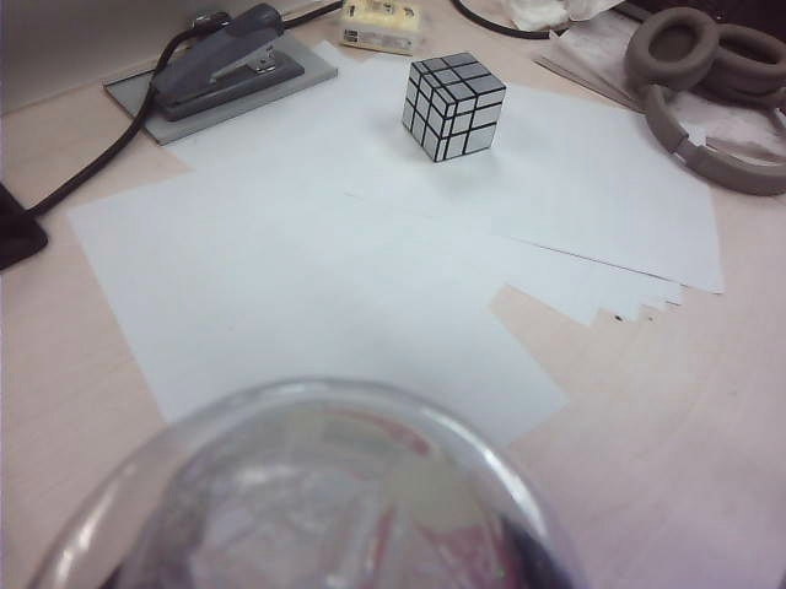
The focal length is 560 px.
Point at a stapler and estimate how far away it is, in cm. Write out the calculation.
Pixel: (236, 61)
Endpoints: (157, 93), (273, 42)
Size in the image = sqrt((273 - 157)**2 + (93 - 42)**2) = 127 px
Physical size ~ 10.9 cm
Distance = focal length * physical size / size in the image = 560 * 10.9 / 127 = 48.1 cm
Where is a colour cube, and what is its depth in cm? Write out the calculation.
Pixel: (455, 95)
Endpoints: (446, 159), (461, 53)
Size in the image = sqrt((461 - 446)**2 + (159 - 53)**2) = 107 px
Physical size ~ 8.7 cm
Distance = focal length * physical size / size in the image = 560 * 8.7 / 107 = 45.5 cm
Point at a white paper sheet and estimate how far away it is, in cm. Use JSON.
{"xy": [247, 285], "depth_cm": 37.2}
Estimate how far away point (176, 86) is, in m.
0.44
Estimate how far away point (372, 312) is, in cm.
37.1
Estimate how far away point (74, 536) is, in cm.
25.9
